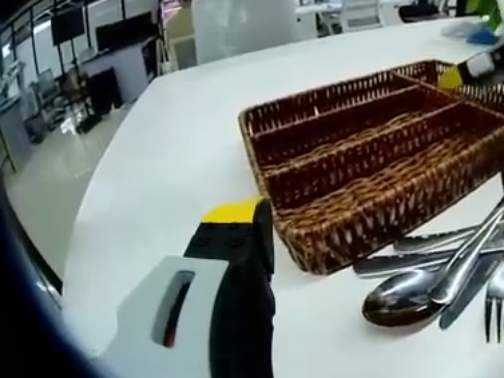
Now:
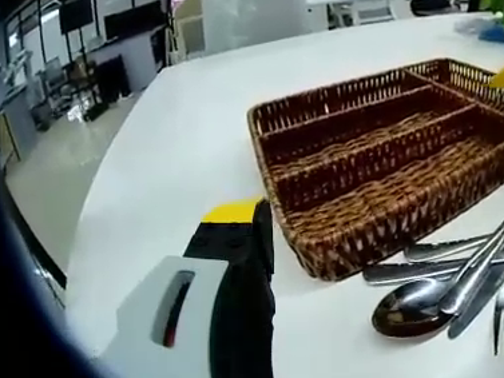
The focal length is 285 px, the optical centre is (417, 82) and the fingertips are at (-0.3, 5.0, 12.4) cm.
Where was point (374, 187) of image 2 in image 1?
[364, 183]
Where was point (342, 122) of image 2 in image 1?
[332, 122]
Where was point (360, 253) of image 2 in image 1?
[350, 245]
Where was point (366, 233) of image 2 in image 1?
[355, 224]
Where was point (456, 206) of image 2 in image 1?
[444, 199]
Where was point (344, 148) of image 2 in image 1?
[333, 147]
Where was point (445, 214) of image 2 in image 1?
[433, 207]
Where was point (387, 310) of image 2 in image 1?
[377, 300]
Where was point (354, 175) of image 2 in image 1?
[344, 172]
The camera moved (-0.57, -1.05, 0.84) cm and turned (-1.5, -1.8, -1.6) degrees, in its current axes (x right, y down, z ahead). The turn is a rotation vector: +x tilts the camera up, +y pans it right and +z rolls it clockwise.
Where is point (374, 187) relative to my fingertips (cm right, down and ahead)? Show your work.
Match in image 1: (364, 183)
Lens distortion: too large to triangulate
Estimated depth: about 26.5 cm
Right of the camera: about -4.2 cm
Down from the camera: about 10.4 cm
From the fingertips = (right, down, depth) - fingertips = (-4.2, 10.4, 26.5) - (-0.3, 5.0, 12.4) = (-3.9, 5.4, 14.1) cm
Would the fingertips close on that exact spot? no
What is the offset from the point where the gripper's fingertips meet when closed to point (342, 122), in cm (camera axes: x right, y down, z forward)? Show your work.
Match in image 1: (332, 122)
Lens distortion: small
With the camera's turn undone = (332, 122) rotated by (1.5, 1.8, 1.6) degrees = (341, 112)
Shift in y = 112 - 122 = -10 px
Pixels from centre = 112 - 82 = 30 px
Depth = (focal length * move down - pixels from centre * move ahead) / shift = (285 * (-1.05) - 30 * 0.84) / (-10) = (-299.25 - 25.2) / (-10) = -324.45 / (-10) = 32.4 cm
Right of the camera: about -8.7 cm
Down from the camera: about 4.7 cm
From the fingertips = (right, down, depth) - fingertips = (-8.7, 4.7, 32.4) - (-0.3, 5.0, 12.4) = (-8.4, -0.3, 20.0) cm
Would the fingertips close on that exact spot? no
